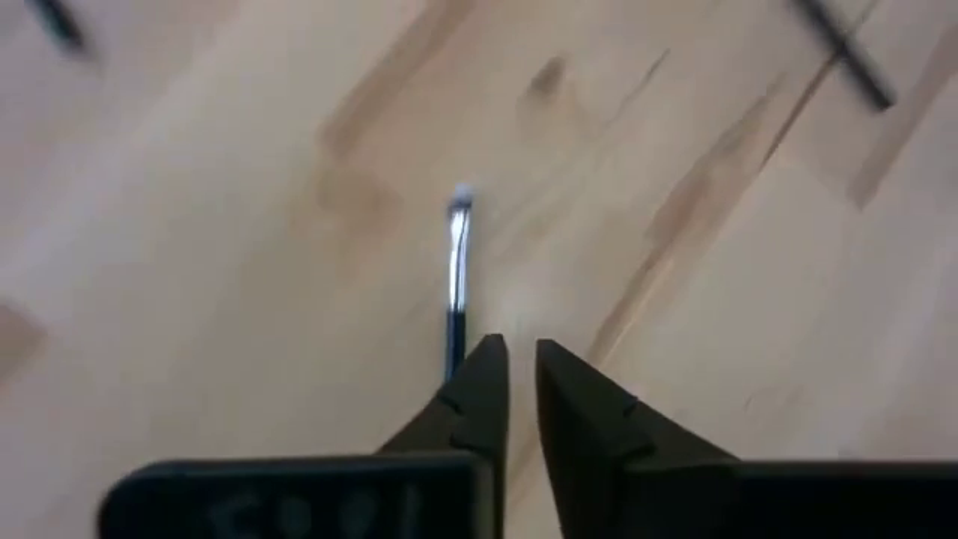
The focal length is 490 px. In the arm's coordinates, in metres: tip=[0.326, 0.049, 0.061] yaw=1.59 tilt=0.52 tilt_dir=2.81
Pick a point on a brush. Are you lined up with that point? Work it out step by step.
Brush: pixel (457, 285)
Spot straight below the gripper: (483, 352)
Error right in the image ≈ -0.009 m
Error up in the image ≈ 0.022 m
Image right, in the arm's axes = (cos(yaw), sin(yaw)) = (cos(1.59), sin(1.59)) = (-0.019, 1.000)
Image up, in the arm's axes = (-sin(yaw), cos(yaw)) = (-1.000, -0.019)
Move = error right × image right + error up × image up = -0.009 × (-0.019, 1.000) + 0.022 × (-1.000, -0.019) = (-0.022, -0.009) m
Target = tip + move = (0.326, 0.049) + (-0.022, -0.009) = (0.304, 0.040) m
Distance to move = √((-0.022)² + (-0.009)²) = 0.024 m
Lined up (within 0.02 m)? 0.024 ≥ 0.02, so no
